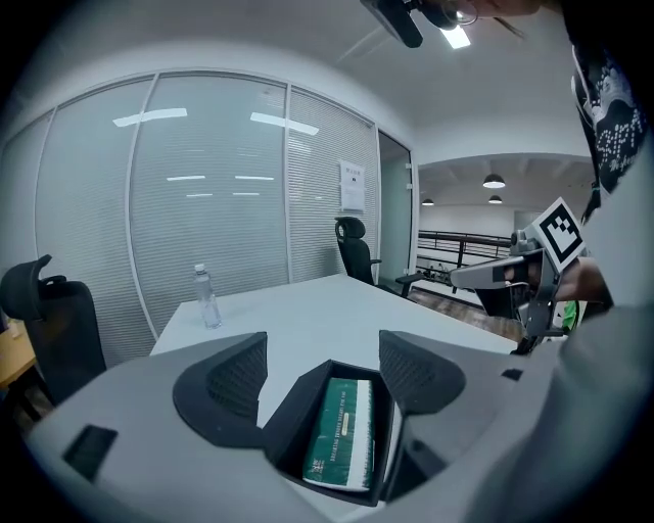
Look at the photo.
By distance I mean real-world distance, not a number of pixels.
- dist the point at 255,163 to the point at 328,240: 83.5 centimetres
- sensor-to-point at 255,163 distance: 91.4 centimetres
- the point at 257,237 camera range: 101.9 centimetres
- depth reading for the point at 353,215: 146.5 centimetres
- distance the point at 257,237 to the point at 202,206: 41.0 centimetres
- the point at 202,206 z distance from camera: 79.0 centimetres
- depth at the point at 354,339: 43.6 centimetres
